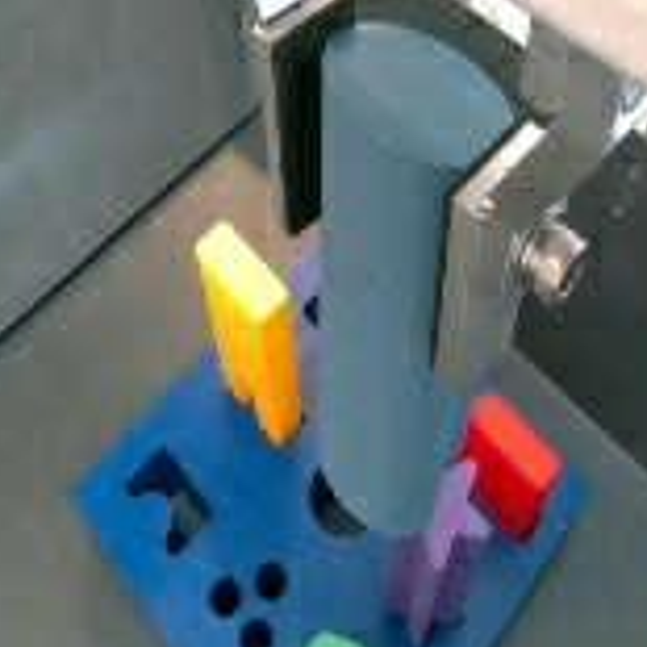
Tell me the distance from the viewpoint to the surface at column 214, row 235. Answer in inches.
Approx. 13.8in.

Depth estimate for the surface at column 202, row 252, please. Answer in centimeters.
Approx. 34.7cm.

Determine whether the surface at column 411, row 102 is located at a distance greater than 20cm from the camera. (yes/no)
No.

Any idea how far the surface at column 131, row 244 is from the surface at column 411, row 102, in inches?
Approx. 17.6in.

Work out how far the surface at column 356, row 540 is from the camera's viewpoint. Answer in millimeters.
Approx. 379mm.

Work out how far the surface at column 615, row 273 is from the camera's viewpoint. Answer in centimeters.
Approx. 41.5cm.

